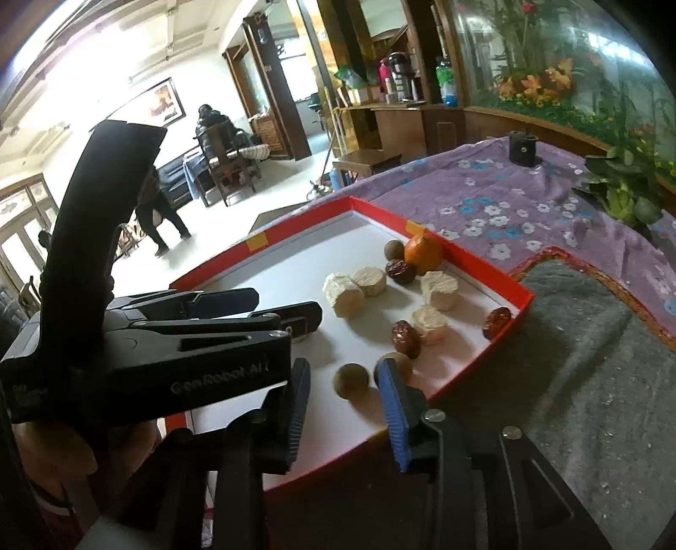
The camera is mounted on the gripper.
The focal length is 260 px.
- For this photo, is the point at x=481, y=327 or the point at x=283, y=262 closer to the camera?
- The point at x=481, y=327 is nearer the lens.
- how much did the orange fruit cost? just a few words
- can't tell from the photo
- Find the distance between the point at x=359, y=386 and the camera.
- 14.5cm.
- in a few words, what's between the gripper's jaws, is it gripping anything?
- not clearly gripping anything, jaws are open
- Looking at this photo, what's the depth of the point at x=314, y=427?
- The depth is 14.9cm.
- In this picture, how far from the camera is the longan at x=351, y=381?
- Its depth is about 14.4cm.
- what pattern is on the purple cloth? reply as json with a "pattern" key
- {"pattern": "floral"}
